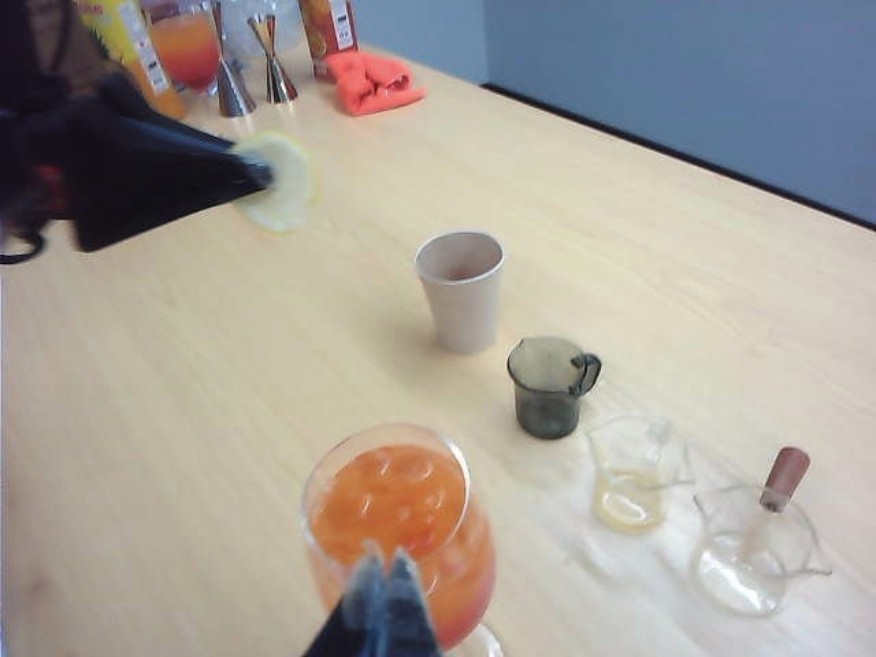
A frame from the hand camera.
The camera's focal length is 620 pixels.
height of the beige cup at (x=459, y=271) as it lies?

9.4 centimeters.

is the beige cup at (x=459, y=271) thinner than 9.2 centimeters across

Yes.

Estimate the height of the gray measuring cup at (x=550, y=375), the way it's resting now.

6.3 centimeters.

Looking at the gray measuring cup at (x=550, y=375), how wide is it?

5.8 centimeters.

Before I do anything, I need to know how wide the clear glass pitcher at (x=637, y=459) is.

6.9 centimeters.

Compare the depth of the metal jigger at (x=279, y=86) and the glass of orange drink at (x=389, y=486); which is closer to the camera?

The glass of orange drink.

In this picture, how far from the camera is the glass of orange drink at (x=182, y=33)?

95.8 centimeters.

